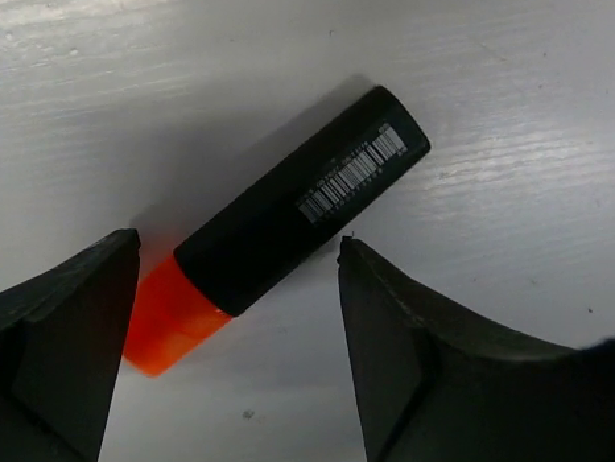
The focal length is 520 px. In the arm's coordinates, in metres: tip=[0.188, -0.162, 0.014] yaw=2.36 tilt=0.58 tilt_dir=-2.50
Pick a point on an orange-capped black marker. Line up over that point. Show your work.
Orange-capped black marker: pixel (316, 190)
Going straight down, the gripper lands at: (234, 246)
Gap right in the picture: about 0.021 m
Gap up in the picture: about 0.018 m
Picture right, in the arm's axes = (cos(yaw), sin(yaw)) = (cos(2.36), sin(2.36)) = (-0.710, 0.704)
Picture up, in the arm's axes = (-sin(yaw), cos(yaw)) = (-0.704, -0.710)
Move = gap right * picture right + gap up * picture up = 0.021 * (-0.710, 0.704) + 0.018 * (-0.704, -0.710) = (-0.028, 0.002) m
Target = tip + move = (0.188, -0.162) + (-0.028, 0.002) = (0.160, -0.160) m
Length of the move = sqrt((-0.028)^2 + 0.002^2) = 0.028 m
Lined up already (within 0.02 m)? 0.028 >= 0.02, so no
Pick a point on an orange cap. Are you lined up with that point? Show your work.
Orange cap: pixel (172, 318)
Going straight down, the gripper lands at: (234, 246)
Gap right in the picture: about -0.018 m
Gap up in the picture: about -0.017 m
Picture right, in the arm's axes = (cos(yaw), sin(yaw)) = (cos(2.36), sin(2.36)) = (-0.710, 0.704)
Picture up, in the arm's axes = (-sin(yaw), cos(yaw)) = (-0.704, -0.710)
Move = gap right * picture right + gap up * picture up = -0.018 * (-0.710, 0.704) + (-0.017) * (-0.704, -0.710) = (0.025, -0.001) m
Target = tip + move = (0.188, -0.162) + (0.025, -0.001) = (0.213, -0.163) m
Length of the move = sqrt(0.025^2 + (-0.001)^2) = 0.025 m
Lined up (within 0.02 m)? 0.025 >= 0.02, so no
